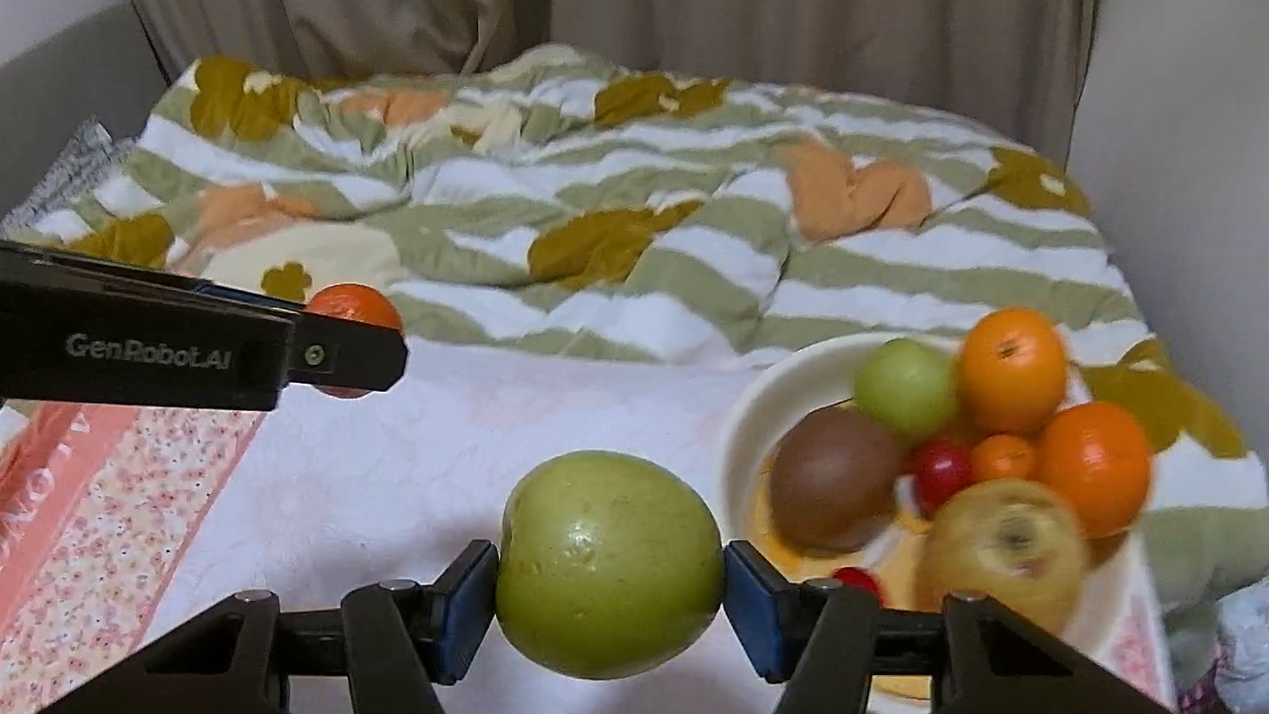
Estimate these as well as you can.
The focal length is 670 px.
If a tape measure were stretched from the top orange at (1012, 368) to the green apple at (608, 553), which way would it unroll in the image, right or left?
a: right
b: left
b
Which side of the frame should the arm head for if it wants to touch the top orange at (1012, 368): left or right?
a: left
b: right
b
